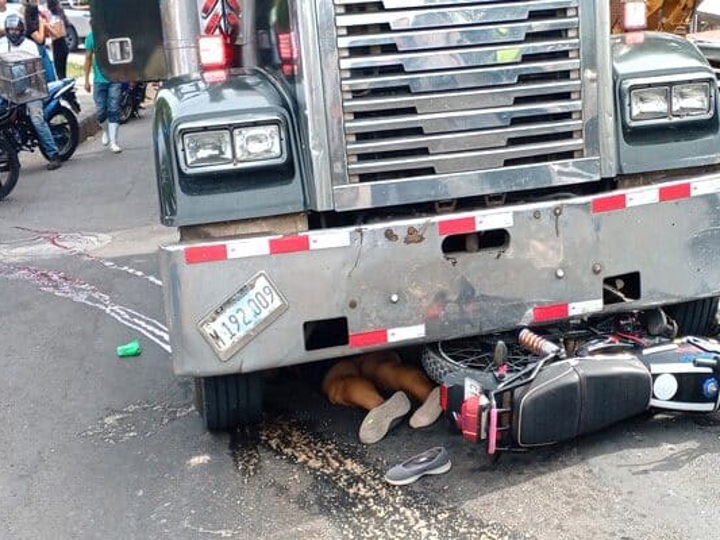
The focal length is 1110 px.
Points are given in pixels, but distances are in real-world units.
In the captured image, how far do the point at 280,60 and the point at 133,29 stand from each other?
192cm

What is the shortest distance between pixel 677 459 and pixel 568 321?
868 mm

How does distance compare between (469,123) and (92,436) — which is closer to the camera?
(469,123)

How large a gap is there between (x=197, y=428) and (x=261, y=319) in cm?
107

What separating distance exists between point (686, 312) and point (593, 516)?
1.53 metres

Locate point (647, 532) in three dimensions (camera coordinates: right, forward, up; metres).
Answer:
(1.02, 3.86, -0.93)

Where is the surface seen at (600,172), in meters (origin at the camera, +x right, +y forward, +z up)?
(1.02, 4.66, 0.42)

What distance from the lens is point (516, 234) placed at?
4528 millimetres

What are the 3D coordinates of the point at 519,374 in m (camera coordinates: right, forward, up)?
(0.64, 4.39, -0.42)

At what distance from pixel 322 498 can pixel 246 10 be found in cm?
252

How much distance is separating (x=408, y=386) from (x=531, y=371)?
937 millimetres

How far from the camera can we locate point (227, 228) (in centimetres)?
451

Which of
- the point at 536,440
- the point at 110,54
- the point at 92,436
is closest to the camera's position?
the point at 536,440

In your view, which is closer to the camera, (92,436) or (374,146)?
(374,146)

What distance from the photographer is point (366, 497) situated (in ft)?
14.2

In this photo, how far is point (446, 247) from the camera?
4643 millimetres

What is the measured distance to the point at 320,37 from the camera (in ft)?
14.3

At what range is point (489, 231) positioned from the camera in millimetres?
4604

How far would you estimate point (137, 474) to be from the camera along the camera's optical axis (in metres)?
4.83

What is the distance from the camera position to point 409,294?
178 inches

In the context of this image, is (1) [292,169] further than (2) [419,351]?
No

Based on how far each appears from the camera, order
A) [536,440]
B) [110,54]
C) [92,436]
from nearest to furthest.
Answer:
[536,440] → [92,436] → [110,54]

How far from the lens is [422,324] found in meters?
4.57
